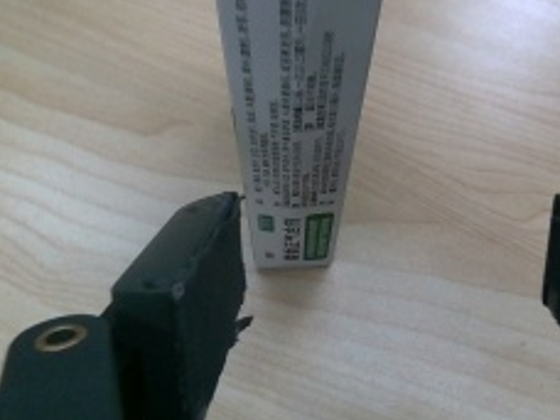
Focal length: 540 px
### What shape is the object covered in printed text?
It is a long, narrow rectangular box.

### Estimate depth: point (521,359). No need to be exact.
I'd estimate 18 centimetres.

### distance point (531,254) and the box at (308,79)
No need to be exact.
That's roughly 14 centimetres.

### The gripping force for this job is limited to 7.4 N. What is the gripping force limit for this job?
The gripping force limit is 7.4 N.

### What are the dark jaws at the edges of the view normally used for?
They are normally used for gripping and holding objects.

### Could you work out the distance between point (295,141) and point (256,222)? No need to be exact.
About 4 centimetres.

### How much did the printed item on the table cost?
The photo doesn't show a price I can read, so I can't tell what it cost.

